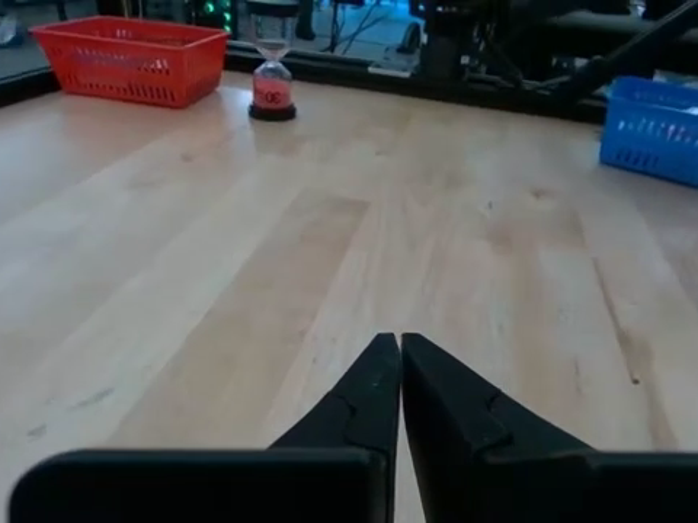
Q: Is the spot at pixel x=480, y=268 nearer the camera than the spot at pixel x=278, y=336, or is it the reverse?
A: The spot at pixel x=278, y=336
Q: distance the spot at pixel x=125, y=358 and the spot at pixel x=157, y=109
(Unit: cm)
A: 32.7 cm
Q: Can you tell how far the spot at pixel x=125, y=358 is from the camera? (Unit: cm)
A: 18.9 cm
Q: Range to the spot at pixel x=580, y=311? (Unit: cm)
A: 23.7 cm
Q: Need depth of the spot at pixel x=249, y=47 from the camera. (Unit: cm)
A: 60.9 cm
Q: Depth estimate for the spot at pixel x=157, y=109, please. (Unit: cm)
A: 44.5 cm
Q: How far is the spot at pixel x=580, y=311 away from the spot at pixel x=166, y=384? (Unit: cm)
A: 19.8 cm
